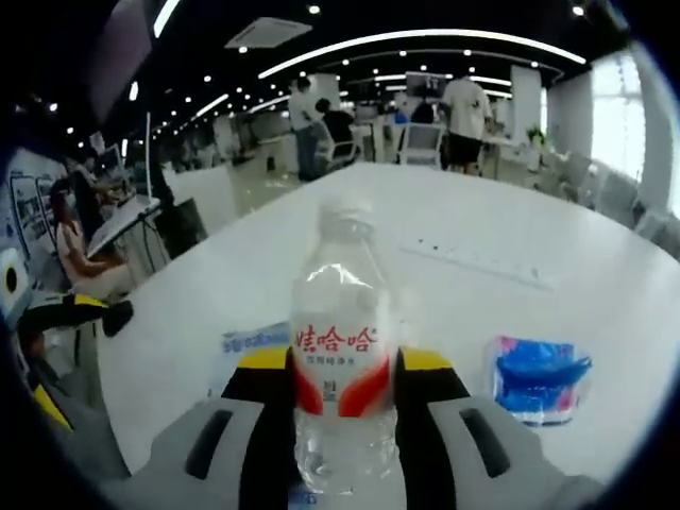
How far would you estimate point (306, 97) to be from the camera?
284.8 cm

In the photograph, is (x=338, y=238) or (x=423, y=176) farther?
(x=423, y=176)

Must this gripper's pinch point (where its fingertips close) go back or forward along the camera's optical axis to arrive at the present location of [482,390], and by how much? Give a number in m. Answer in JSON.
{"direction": "forward", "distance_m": 0.037}

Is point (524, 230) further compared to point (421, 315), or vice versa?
point (524, 230)

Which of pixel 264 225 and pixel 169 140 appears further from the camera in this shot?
pixel 169 140

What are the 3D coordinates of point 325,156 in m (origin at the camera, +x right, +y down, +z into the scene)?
(-0.238, -1.176, 2.644)

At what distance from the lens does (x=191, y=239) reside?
156.0 centimetres

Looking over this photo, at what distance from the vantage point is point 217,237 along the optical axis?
512 mm

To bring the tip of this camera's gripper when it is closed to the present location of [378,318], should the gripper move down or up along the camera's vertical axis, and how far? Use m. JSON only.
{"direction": "up", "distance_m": 0.026}

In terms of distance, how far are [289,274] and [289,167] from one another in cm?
437.6

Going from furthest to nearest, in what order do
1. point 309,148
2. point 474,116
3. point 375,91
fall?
point 309,148
point 375,91
point 474,116

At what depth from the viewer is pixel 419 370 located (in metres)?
0.08

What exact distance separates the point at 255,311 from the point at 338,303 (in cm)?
24.6

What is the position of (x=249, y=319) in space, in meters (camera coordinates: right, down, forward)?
(-0.133, 0.095, 0.284)

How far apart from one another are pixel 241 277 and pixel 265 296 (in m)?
0.08

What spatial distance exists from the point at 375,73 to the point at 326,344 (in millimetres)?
5840

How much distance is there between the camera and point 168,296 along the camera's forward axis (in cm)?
32.9

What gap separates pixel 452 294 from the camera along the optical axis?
28.5cm

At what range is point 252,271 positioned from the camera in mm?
378

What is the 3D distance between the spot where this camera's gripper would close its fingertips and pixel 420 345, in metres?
0.13

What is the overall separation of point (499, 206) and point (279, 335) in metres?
0.61

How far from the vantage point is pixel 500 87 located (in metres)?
3.24

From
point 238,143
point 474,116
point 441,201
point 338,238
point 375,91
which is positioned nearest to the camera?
point 338,238

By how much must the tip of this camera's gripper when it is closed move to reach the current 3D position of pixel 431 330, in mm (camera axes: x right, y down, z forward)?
(92, 40, 114)

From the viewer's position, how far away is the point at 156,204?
429mm

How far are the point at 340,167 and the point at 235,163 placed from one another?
10.628ft

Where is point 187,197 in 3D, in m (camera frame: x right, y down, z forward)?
(-1.274, -0.436, 1.472)
